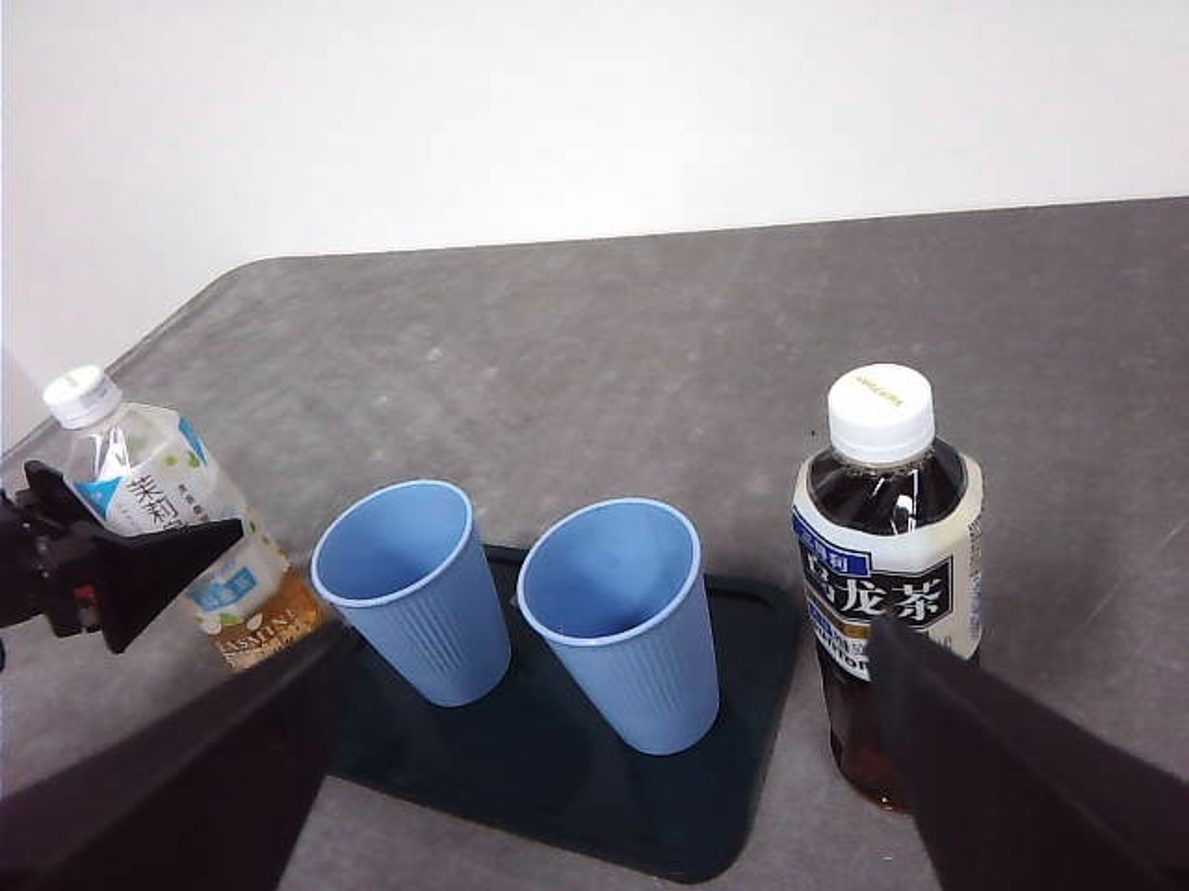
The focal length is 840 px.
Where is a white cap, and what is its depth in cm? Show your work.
Pixel: (881, 403)
Edge pixels: (829, 414), (933, 414)
Size in the image = 933 - 829 = 104 px
Physical size ≈ 3.0 cm
Depth = focal length * physical size / size in the image = 840 * 3.0 / 104 = 24.2 cm
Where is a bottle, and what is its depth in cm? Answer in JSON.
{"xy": [888, 502], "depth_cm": 25.7}
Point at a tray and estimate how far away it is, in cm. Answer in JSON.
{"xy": [526, 761], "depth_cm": 41.9}
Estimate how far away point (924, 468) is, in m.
0.259
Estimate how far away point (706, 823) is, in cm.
37.3
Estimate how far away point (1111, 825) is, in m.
0.072
